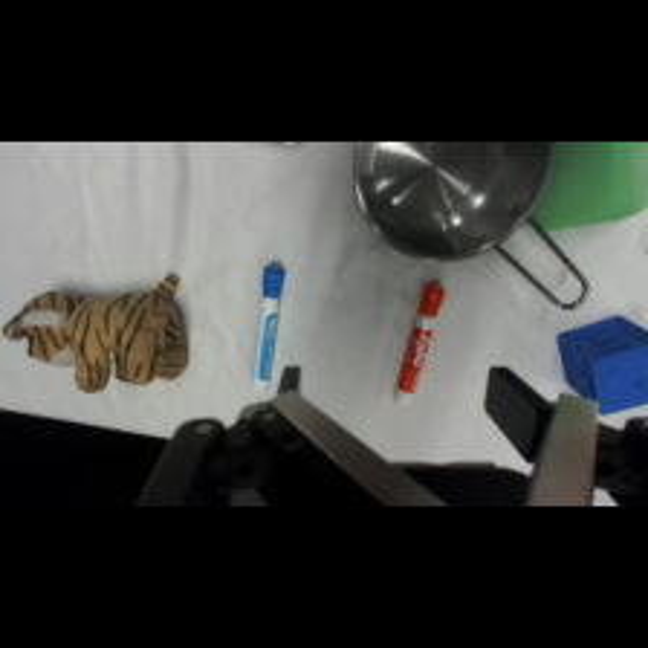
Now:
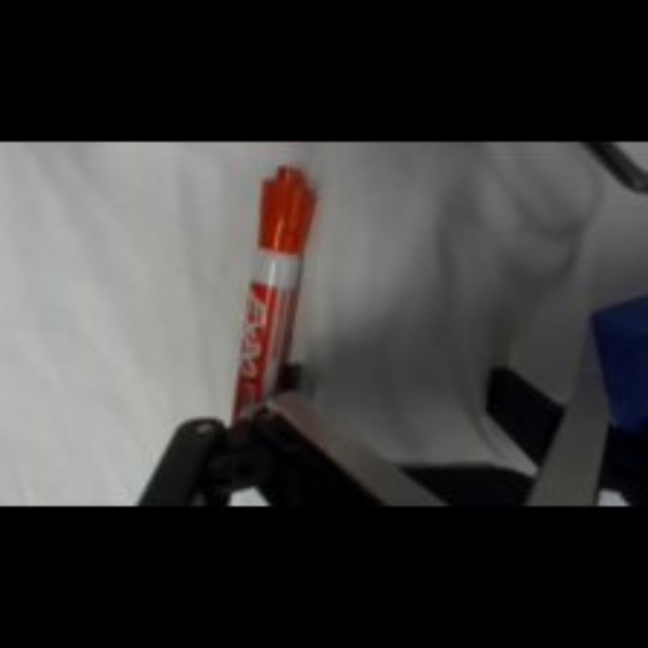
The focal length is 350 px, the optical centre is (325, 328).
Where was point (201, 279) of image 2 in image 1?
[379, 324]
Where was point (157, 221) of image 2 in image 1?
[365, 302]
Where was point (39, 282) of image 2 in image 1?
[310, 326]
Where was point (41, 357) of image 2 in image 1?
[305, 356]
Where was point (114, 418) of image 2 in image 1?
[332, 381]
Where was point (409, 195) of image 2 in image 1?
[469, 292]
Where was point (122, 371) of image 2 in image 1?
[339, 362]
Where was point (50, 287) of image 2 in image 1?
[315, 328]
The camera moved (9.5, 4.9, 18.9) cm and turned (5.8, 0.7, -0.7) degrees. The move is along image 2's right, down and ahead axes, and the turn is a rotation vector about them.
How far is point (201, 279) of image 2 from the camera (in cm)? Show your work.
Same point in image 1: (379, 324)
Lens distortion: small
Without the rotation = (379, 324) rotated by (-5.8, -0.7, 0.7) degrees = (375, 360)
Disparity in x = 375 - 201 = 174 px
Pixels from centre = 375 - 325 = 50 px
Depth = (focal length × move right - pixels from centre × move ahead) / disparity = (350 × 9.5 - 50 × 18.9) / 174 = (3325 - 945) / 174 = 2380 / 174 = 13.7 cm
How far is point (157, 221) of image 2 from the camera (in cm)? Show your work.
Same point in image 1: (365, 302)
Lens distortion: small
Without the rotation = (365, 302) rotated by (-5.8, -0.7, 0.7) degrees = (361, 338)
Disparity in x = 361 - 157 = 204 px
Pixels from centre = 361 - 325 = 36 px
Depth = (focal length × move right - pixels from centre × move ahead) / disparity = (350 × 9.5 - 36 × 18.9) / 204 = (3325 - 680.4) / 204 = 2644.6 / 204 = 13.0 cm
